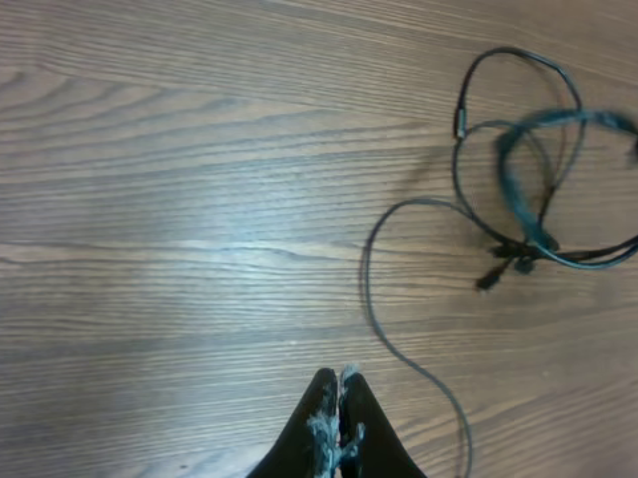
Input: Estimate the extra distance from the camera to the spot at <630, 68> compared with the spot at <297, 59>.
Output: 14.9 cm
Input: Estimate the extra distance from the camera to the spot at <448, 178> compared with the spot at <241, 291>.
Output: 7.3 cm
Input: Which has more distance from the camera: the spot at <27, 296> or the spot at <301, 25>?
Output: The spot at <301, 25>
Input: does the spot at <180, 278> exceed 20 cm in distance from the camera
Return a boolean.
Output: True
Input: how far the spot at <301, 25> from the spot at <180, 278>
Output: 24.4 cm
